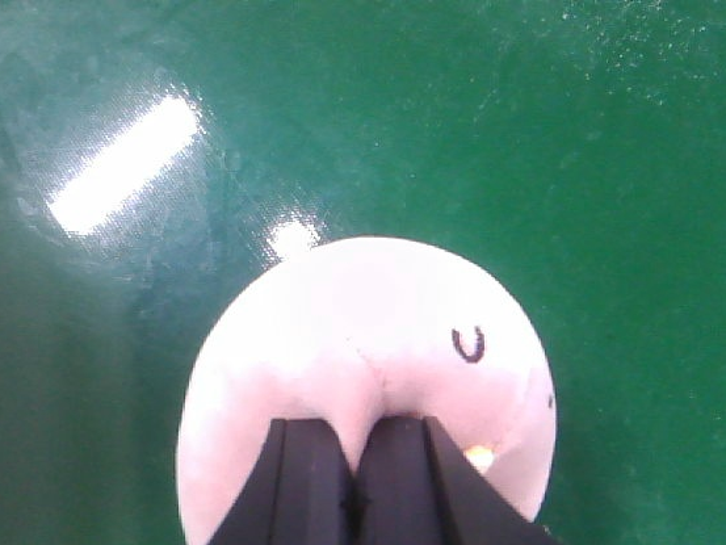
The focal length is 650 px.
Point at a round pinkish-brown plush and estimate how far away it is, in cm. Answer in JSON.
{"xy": [366, 328], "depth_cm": 12.0}
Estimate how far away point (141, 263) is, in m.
0.207
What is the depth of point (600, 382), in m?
0.197
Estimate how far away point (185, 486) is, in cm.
13.4
